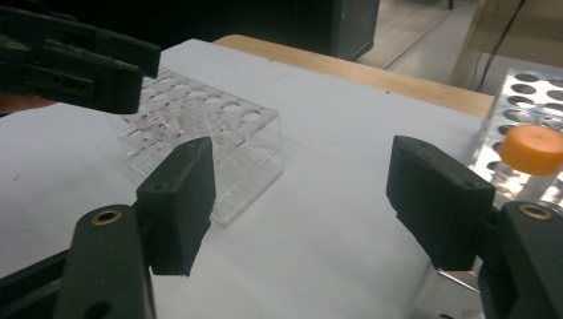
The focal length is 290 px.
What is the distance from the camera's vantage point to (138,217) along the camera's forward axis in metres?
0.07

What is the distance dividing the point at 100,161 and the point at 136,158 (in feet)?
0.13

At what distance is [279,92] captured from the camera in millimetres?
403

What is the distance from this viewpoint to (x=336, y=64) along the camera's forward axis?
503 millimetres

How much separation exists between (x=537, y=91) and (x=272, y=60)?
0.35 meters

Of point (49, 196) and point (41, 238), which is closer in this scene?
point (41, 238)

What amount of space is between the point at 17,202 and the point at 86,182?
6.0cm

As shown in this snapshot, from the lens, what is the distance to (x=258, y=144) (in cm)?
26.8

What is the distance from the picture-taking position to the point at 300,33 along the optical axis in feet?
4.64

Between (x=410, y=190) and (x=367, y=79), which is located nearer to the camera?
(x=410, y=190)

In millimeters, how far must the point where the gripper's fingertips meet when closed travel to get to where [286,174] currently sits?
172

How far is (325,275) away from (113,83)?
17.8 centimetres

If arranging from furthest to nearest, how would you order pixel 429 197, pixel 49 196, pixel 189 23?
pixel 189 23
pixel 49 196
pixel 429 197

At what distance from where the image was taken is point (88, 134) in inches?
13.80

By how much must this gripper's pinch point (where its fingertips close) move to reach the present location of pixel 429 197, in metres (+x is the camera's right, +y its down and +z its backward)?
(0.029, 0.003, 0.038)

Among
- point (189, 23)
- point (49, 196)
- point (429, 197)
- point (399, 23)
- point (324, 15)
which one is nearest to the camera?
point (429, 197)

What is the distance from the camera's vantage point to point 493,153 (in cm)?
18.7

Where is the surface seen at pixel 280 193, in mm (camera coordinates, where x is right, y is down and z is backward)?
(0, 31, -267)

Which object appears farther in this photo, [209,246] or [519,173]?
[209,246]

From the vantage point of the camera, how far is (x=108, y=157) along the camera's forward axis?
0.32 meters

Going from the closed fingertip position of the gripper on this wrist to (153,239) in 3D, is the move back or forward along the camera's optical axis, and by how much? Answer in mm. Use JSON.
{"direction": "back", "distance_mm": 42}

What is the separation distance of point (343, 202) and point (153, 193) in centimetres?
20.9

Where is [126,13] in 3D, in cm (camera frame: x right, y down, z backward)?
(-51.4, -48.3, -95.3)

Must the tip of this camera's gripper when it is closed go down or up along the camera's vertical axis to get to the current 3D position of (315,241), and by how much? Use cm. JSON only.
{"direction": "down", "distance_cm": 5.8}

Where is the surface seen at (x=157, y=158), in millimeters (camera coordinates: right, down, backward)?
(-127, 0, -295)

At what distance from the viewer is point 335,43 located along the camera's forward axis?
59.37 inches

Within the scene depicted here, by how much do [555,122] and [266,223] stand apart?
0.750ft
